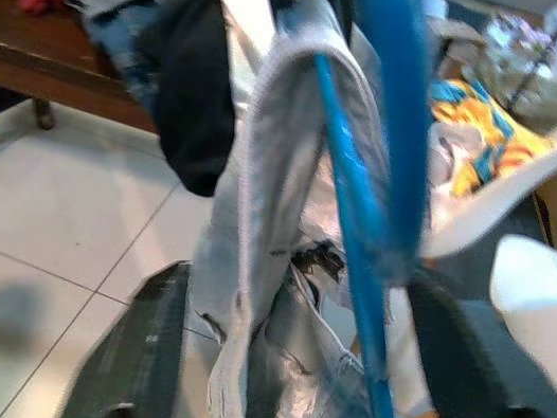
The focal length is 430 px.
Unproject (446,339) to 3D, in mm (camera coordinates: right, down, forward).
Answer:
(34, 26, 86)

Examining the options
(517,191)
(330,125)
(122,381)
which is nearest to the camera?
(122,381)

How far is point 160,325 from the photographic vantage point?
3.20 inches

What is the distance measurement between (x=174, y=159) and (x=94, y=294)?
0.639 m

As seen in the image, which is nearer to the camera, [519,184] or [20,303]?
[519,184]

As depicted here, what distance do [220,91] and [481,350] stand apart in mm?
439

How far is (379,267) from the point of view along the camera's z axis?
0.252 feet

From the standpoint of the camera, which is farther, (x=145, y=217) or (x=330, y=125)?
(x=145, y=217)

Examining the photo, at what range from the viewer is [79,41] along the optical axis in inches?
21.40

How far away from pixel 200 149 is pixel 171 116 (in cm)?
5.1

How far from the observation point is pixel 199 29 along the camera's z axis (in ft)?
1.573

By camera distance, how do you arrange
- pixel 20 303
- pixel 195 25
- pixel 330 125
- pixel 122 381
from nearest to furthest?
pixel 122 381 → pixel 330 125 → pixel 195 25 → pixel 20 303

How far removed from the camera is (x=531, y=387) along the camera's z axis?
0.070m

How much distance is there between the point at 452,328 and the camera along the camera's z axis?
0.084 metres

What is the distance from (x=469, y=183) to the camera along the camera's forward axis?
682 millimetres

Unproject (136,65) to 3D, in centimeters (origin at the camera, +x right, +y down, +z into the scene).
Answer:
(-16.6, -16.8, 49.5)

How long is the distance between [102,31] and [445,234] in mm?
586

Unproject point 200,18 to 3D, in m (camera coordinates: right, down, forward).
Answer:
(-0.088, -0.216, 0.485)

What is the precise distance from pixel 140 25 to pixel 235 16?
0.121 meters

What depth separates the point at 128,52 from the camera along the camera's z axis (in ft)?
1.639

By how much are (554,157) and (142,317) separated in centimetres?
66.2

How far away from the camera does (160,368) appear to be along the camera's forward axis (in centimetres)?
7.8
